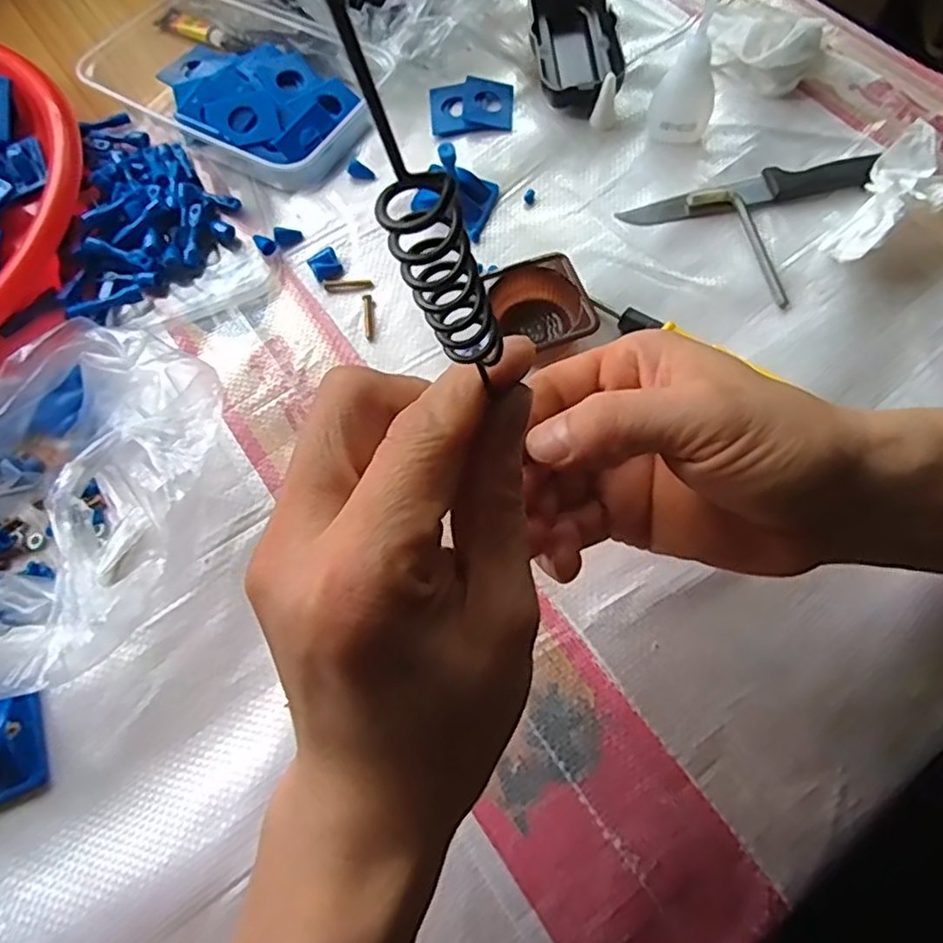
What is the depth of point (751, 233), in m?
0.369
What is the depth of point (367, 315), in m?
0.370
